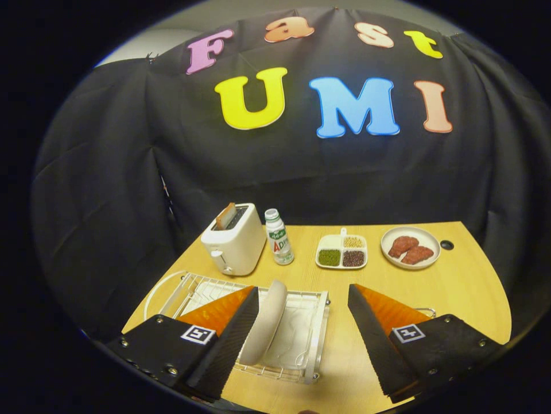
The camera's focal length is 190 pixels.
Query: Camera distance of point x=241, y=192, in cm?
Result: It's roughly 84.4cm from the lens.
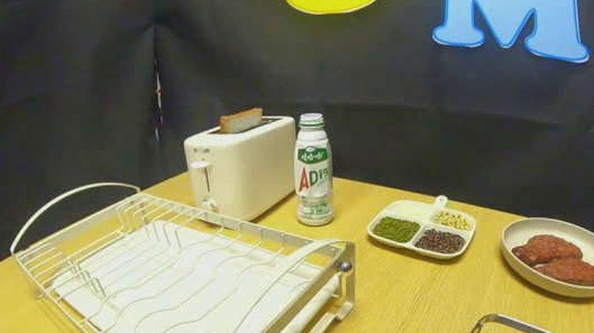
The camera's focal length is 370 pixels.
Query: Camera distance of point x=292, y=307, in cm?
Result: It's roughly 27.6cm from the lens.
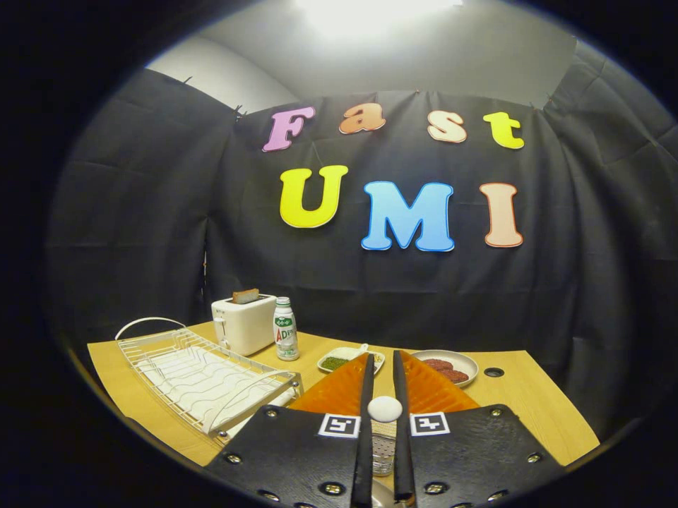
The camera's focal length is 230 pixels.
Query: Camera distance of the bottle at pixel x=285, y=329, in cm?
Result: It's roughly 56.1cm from the lens.
